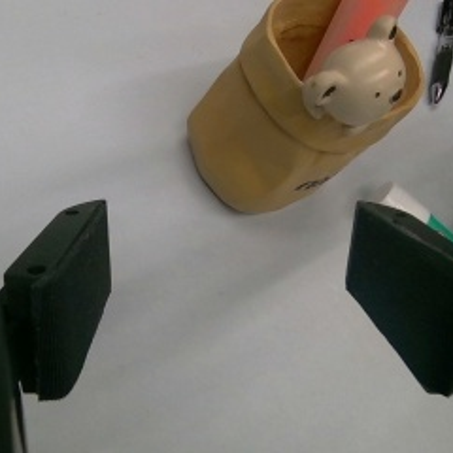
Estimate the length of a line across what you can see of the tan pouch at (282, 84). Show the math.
True size ≈ 6.4 cm
Opposite edges: (244, 43), (351, 158)
Size in pixels = sqrt((351 - 244)^2 + (158 - 43)^2) = 157 px
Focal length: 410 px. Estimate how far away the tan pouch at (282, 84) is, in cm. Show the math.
Depth = focal length * true size / size in pixels = 410 * 6.4 / 157 = 16.7 cm
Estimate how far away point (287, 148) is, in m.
0.16
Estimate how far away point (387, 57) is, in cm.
12.5
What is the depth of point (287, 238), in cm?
21.3
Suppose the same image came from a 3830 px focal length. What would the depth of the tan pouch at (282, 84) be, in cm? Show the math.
Depth = focal length * true size / size in pixels = 3830 * 6.4 / 157 = 156.1 cm
